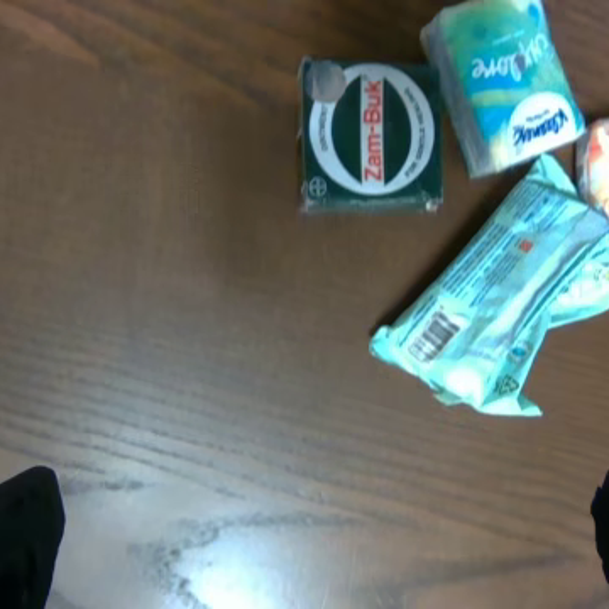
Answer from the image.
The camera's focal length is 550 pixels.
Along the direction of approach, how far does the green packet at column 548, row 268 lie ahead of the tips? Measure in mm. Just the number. 154
